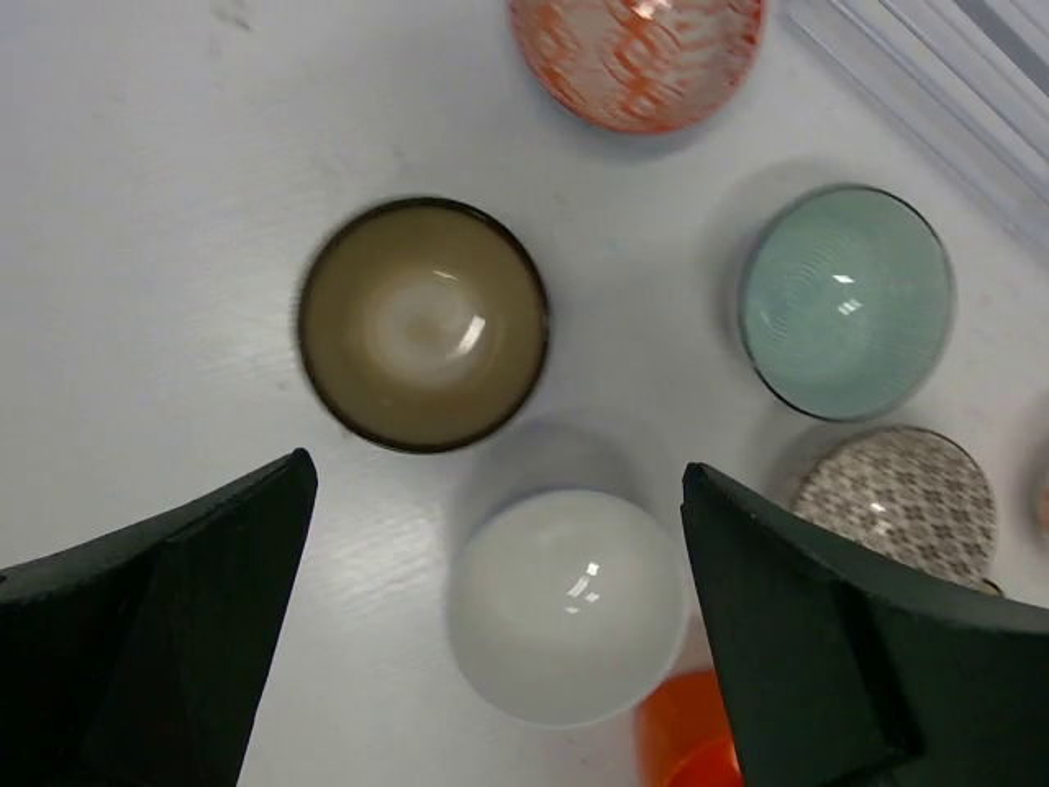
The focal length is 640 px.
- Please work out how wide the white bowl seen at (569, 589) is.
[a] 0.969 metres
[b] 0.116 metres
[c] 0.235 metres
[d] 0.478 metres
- b
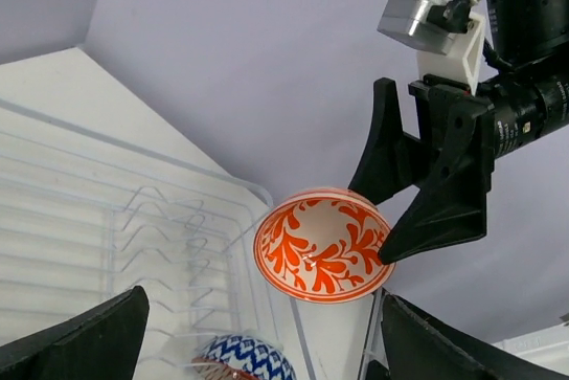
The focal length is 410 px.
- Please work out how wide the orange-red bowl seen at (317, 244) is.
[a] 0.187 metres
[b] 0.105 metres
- b
